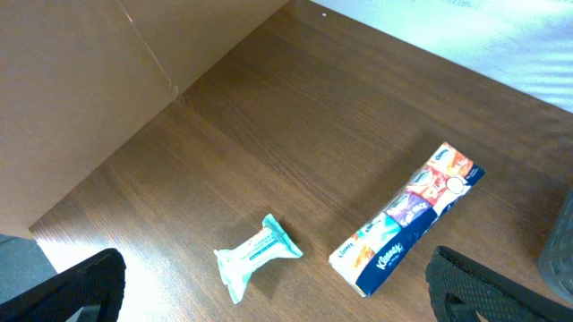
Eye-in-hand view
Measured sideways from the fingers, the position of the long tissue pack located at (369, 255) is 0.114m to the right.
In the left-right direction, the teal wipes packet located at (269, 245) is displaced from the claw by 0.026m to the left.
